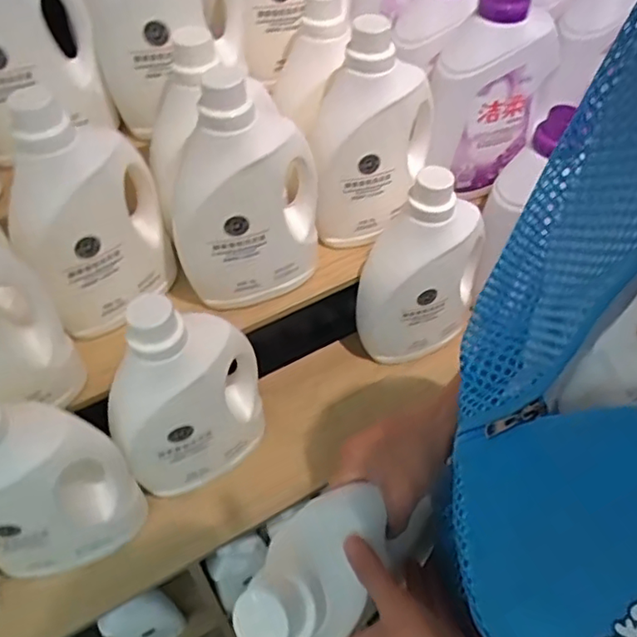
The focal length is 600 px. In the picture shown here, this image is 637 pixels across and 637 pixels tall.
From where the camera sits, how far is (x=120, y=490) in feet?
2.304

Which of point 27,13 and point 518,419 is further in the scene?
point 27,13

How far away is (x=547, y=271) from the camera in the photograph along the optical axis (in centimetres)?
36.7

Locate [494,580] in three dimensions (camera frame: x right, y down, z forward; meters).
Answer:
(0.095, 0.142, 0.325)

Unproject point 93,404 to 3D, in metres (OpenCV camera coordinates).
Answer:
(-0.285, 0.109, 0.756)

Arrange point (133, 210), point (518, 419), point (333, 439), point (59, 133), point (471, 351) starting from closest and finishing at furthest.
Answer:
point (518, 419), point (471, 351), point (59, 133), point (133, 210), point (333, 439)

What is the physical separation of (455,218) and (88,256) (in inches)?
18.12

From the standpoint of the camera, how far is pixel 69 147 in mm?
647

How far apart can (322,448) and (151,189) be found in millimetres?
432

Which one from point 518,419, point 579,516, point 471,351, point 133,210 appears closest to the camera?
point 579,516

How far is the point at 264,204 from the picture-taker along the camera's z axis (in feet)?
2.428

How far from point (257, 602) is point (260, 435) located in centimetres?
41.7

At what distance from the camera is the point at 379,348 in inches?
35.64

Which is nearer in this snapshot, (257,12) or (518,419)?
(518,419)

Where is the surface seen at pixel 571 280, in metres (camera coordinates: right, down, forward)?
(0.147, -0.022, 0.347)

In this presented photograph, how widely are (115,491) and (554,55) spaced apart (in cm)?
84.9

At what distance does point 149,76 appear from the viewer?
782 millimetres

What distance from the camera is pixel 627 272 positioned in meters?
0.278

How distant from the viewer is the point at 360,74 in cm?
75.2

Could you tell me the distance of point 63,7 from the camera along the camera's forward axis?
2.482ft

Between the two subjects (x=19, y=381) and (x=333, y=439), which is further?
(x=333, y=439)

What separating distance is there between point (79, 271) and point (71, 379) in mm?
131

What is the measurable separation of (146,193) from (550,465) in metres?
0.637
